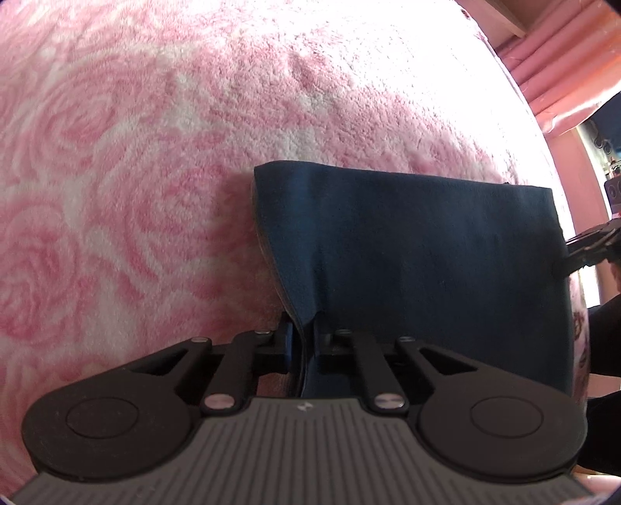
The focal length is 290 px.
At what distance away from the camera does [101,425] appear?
0.045 m

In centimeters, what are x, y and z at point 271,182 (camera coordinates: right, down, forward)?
(-2.0, -3.9, 15.0)

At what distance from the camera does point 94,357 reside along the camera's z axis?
0.119 metres

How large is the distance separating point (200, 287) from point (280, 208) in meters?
0.058

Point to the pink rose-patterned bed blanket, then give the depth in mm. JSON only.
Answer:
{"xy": [136, 175], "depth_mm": 144}

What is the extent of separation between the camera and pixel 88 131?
137mm

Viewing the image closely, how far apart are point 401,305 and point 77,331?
0.591 ft

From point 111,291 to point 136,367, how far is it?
0.082 meters

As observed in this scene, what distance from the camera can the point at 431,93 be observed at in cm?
22.8

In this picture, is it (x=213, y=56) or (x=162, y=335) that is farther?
(x=213, y=56)

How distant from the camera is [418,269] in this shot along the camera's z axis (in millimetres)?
160

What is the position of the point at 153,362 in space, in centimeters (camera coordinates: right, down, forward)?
(-4.7, 3.1, 7.5)

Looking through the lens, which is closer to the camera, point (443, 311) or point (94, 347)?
point (94, 347)

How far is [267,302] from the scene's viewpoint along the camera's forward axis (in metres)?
0.153

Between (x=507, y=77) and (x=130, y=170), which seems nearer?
(x=130, y=170)

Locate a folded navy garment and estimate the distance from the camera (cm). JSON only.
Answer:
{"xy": [419, 264], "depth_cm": 16.1}

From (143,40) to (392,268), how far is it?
25.6 centimetres

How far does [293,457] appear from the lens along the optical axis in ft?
0.150

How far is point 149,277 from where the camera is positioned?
138 millimetres
